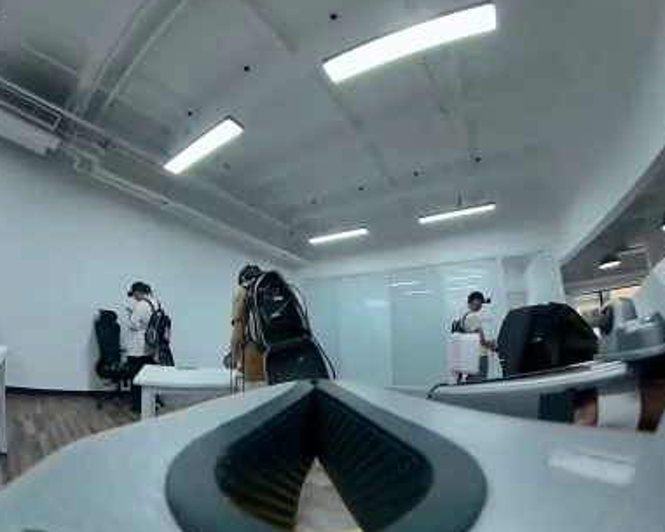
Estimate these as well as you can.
Is the camera closer to the surface at (510, 374) than to the surface at (428, 267)? (Y/N)
=> Y
The surface at (531, 164) closer than 2.4 m to the lens? (Y/N)
=> N
Report the point-to-point distance between the surface at (210, 32) and the surface at (531, 164). Give it in m.
=> roughly 4.71 m
What is the Euclidean distance between the surface at (428, 267) and the surface at (348, 124), in m?
=> roughly 3.00 m
What is the depth value of the surface at (281, 145), in m?
=> roughly 3.43 m
Does the surface at (210, 32) sit beyond the 0.7 m mark from the camera? (Y/N)
=> Y
